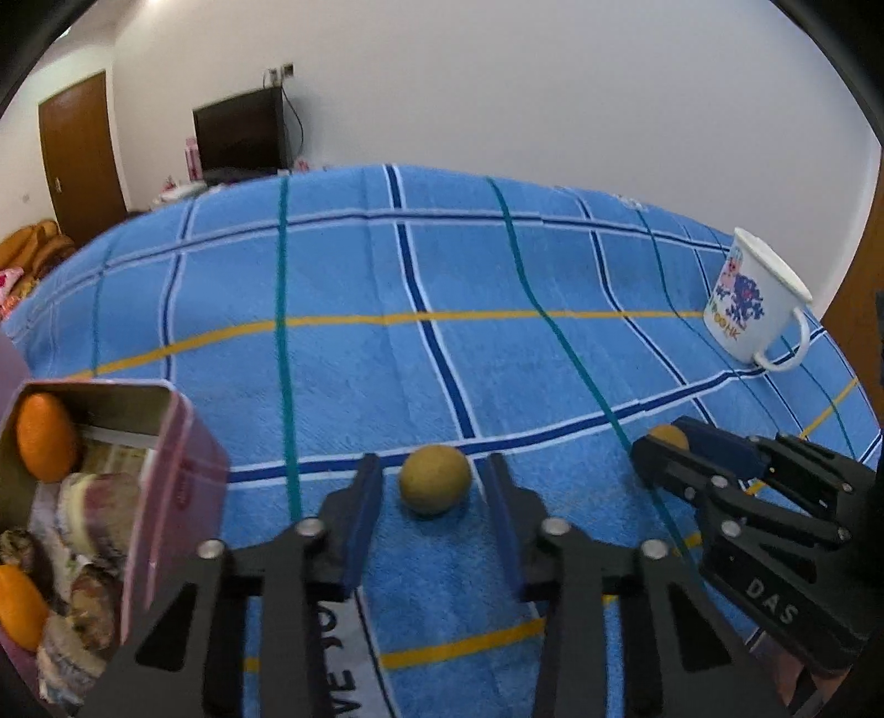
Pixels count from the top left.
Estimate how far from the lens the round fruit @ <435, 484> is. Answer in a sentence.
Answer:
The image puts the round fruit @ <435, 484> at a depth of 11 cm.
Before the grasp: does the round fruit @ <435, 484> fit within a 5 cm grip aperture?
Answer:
yes
